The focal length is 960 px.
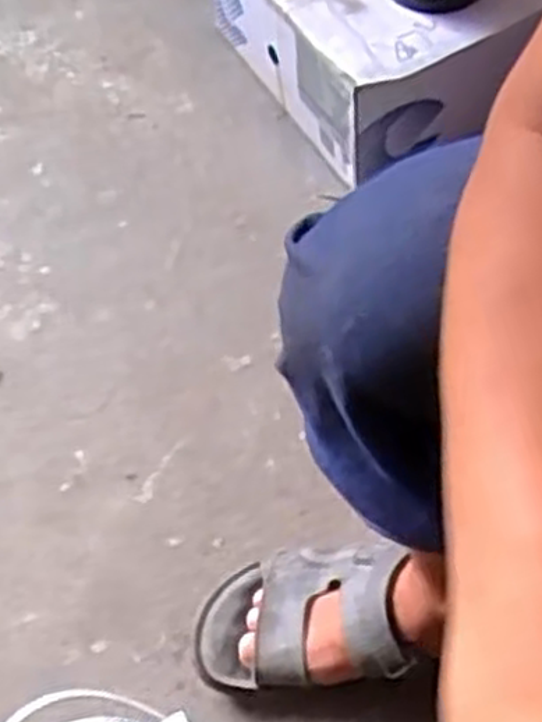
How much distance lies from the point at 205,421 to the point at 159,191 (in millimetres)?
286

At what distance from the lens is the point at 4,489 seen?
0.873 metres

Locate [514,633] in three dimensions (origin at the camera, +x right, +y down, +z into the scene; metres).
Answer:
(0.066, 0.073, 0.268)

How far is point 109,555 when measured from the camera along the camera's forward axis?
82.8 centimetres

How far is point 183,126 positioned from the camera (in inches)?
42.70

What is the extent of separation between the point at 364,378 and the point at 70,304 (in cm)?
61.8

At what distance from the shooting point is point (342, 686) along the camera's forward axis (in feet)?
2.476

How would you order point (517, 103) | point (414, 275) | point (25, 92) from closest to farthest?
point (517, 103)
point (414, 275)
point (25, 92)

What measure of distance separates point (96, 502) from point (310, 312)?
501 millimetres

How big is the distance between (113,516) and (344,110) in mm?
429

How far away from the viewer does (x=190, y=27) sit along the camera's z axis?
118.4 centimetres

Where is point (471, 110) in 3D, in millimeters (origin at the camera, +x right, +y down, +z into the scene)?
(213, -264, 986)

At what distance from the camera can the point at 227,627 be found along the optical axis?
29.83 inches

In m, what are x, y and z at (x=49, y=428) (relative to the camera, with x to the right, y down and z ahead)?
(-0.201, 0.059, 0.900)

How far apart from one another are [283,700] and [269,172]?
55.1 centimetres

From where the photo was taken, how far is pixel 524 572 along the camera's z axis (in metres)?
0.272

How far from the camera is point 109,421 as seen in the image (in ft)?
2.963

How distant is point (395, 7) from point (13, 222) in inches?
18.11

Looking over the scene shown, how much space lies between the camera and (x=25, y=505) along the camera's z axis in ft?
2.829

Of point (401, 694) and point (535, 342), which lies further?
point (401, 694)

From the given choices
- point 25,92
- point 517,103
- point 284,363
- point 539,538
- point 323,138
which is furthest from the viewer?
point 25,92

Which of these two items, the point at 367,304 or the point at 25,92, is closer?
the point at 367,304
